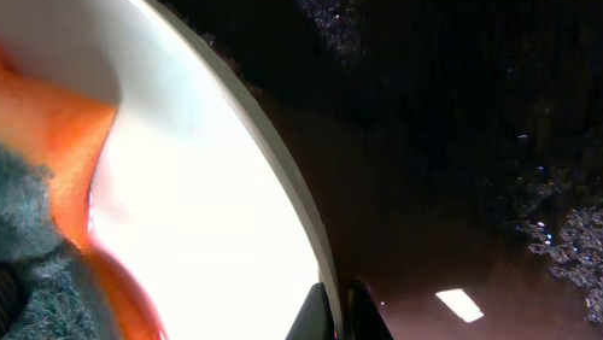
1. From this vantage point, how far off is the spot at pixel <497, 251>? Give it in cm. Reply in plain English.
From the viewpoint of this photo, the spot at pixel <497, 251> is 8.1 centimetres away.
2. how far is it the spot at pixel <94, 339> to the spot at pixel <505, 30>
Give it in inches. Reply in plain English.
Taking depth into account, the spot at pixel <94, 339> and the spot at pixel <505, 30> are 5.3 inches apart.
